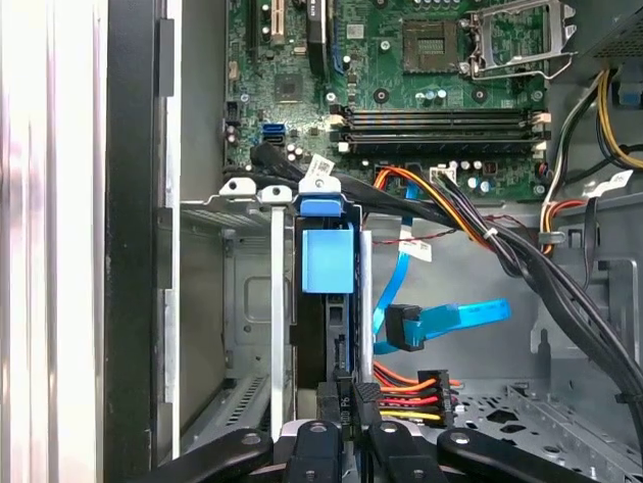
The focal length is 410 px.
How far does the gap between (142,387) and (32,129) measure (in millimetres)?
298

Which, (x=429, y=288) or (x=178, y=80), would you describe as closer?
(x=178, y=80)

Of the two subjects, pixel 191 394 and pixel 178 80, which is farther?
pixel 191 394

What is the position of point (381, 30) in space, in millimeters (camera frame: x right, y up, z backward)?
(46, 163, -313)

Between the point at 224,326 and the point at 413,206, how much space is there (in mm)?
175

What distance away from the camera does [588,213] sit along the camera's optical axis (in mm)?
241

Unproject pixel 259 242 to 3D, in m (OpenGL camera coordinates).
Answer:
(-0.049, -0.001, -0.323)

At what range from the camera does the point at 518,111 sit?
0.30 metres

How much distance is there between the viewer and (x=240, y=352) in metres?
0.32

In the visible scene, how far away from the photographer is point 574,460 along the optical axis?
0.21 m

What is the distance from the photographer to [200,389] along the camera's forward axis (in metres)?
0.25

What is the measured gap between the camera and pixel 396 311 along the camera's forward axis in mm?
220

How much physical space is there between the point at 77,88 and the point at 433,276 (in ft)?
1.10

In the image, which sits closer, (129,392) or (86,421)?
(129,392)

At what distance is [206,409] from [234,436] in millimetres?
167

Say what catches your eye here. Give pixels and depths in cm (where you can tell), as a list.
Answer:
- grey drive cage [250, 301]: 32.1 cm
- disk [328, 301]: 17.0 cm
- green motherboard [403, 97]: 31.0 cm
- open computer case [135, 251]: 15.2 cm
- blue data cable [445, 321]

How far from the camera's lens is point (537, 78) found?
305 millimetres

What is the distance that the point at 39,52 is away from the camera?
341mm
